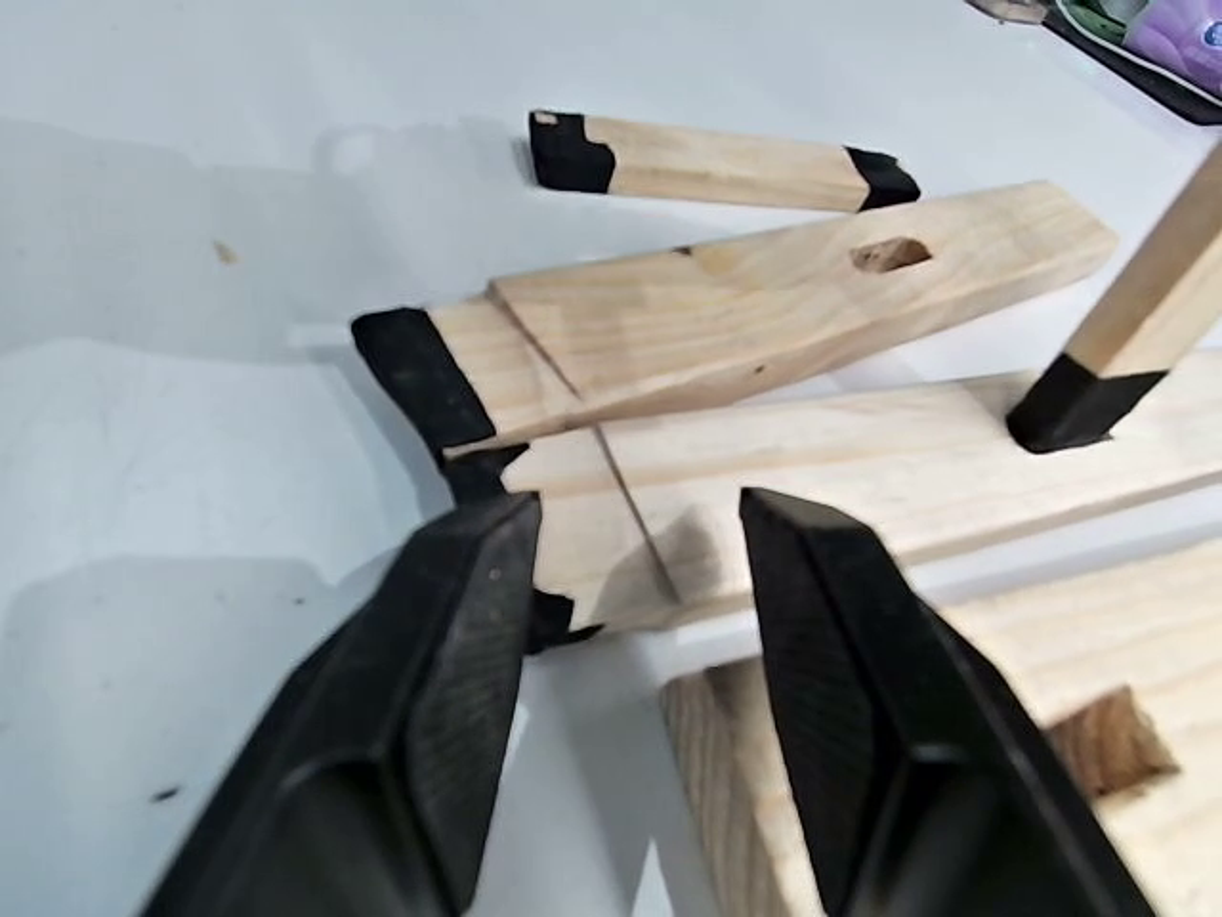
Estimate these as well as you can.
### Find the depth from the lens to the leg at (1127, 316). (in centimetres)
Estimated at 12.3 centimetres.

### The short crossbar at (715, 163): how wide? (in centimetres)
About 2.7 centimetres across.

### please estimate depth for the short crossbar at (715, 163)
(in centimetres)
Approximately 20.8 centimetres.

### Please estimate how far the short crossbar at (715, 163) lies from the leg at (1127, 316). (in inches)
Somewhere around 5.4 inches.

